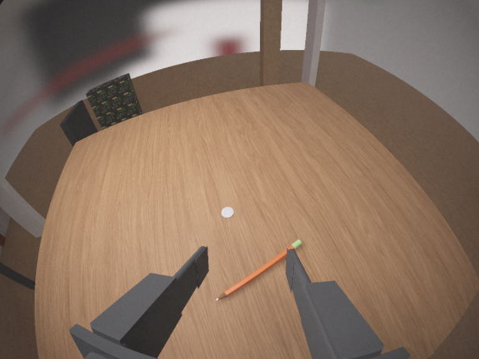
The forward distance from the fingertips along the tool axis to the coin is 14.4 cm.
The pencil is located 9.3 cm from the end effector's fingertips.
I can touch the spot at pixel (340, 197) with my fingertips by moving 15.1 cm right, 4.2 cm up and 16.4 cm forward.
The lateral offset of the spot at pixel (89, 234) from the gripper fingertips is 30.9 cm left.
